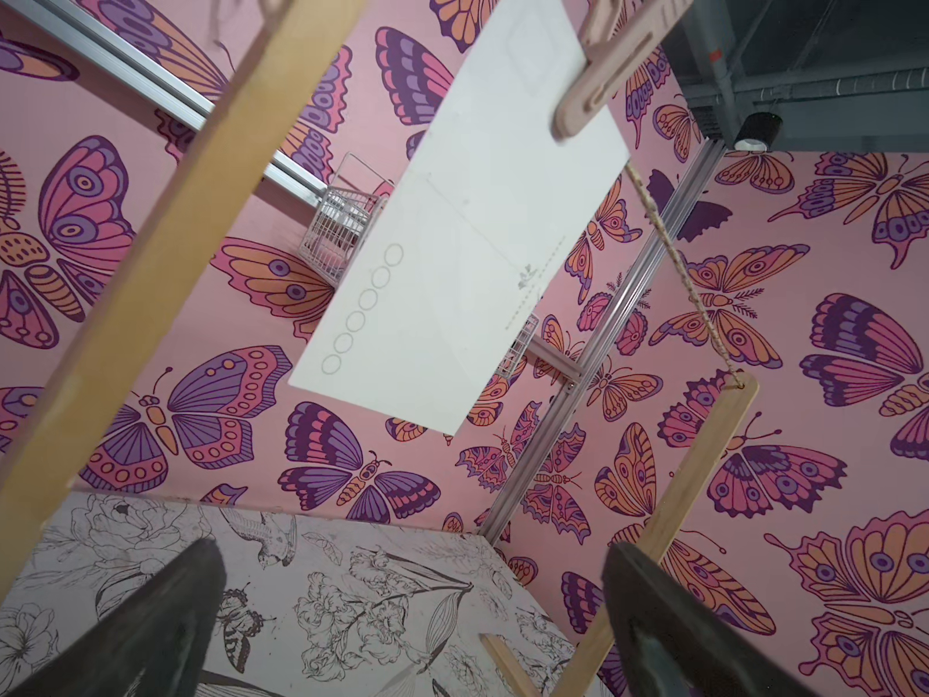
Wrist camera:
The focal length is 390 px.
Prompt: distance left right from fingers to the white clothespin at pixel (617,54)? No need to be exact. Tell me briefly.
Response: 71 mm to the right, approximately.

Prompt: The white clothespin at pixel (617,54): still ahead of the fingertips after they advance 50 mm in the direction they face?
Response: Yep

